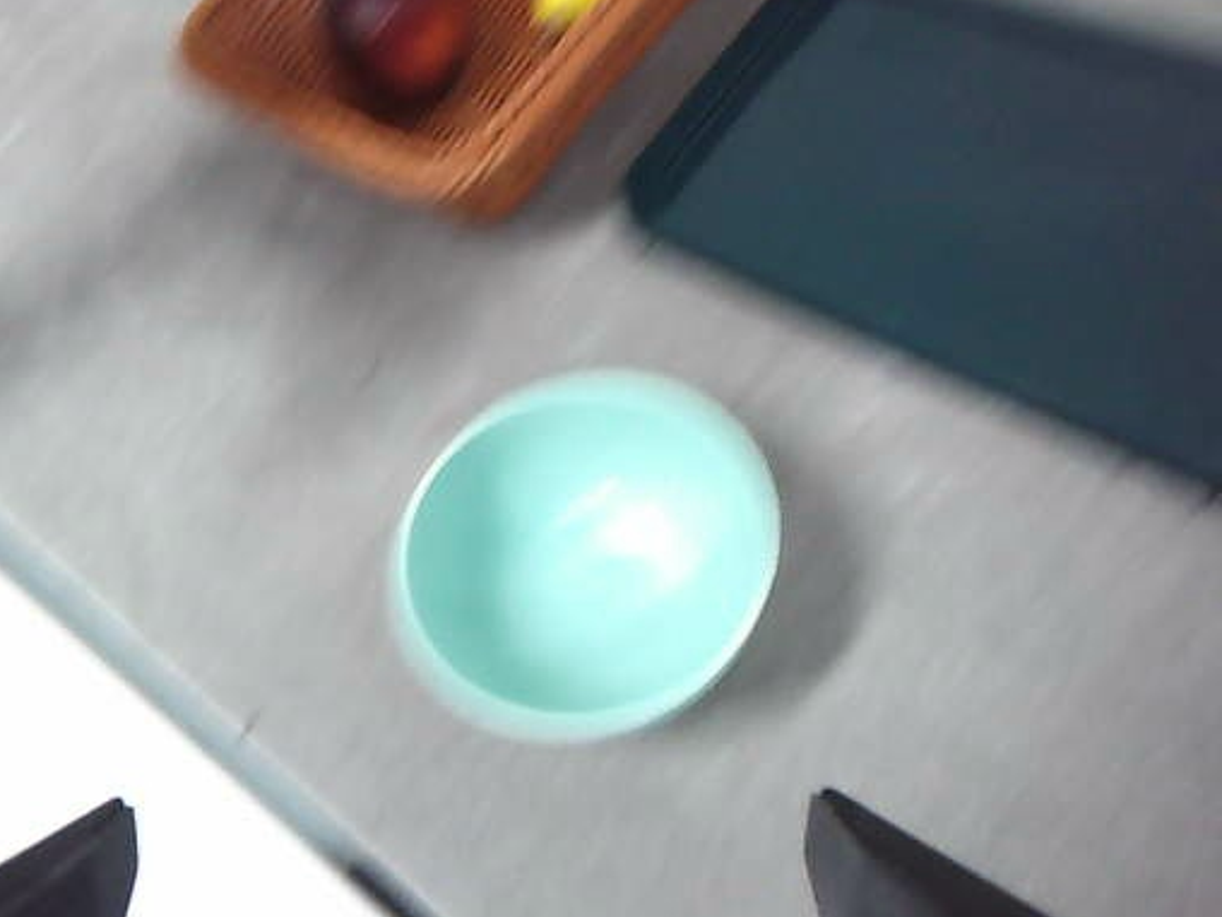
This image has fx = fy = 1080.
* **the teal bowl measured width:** 12.4 cm
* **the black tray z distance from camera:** 39.0 cm
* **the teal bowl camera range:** 39.1 cm
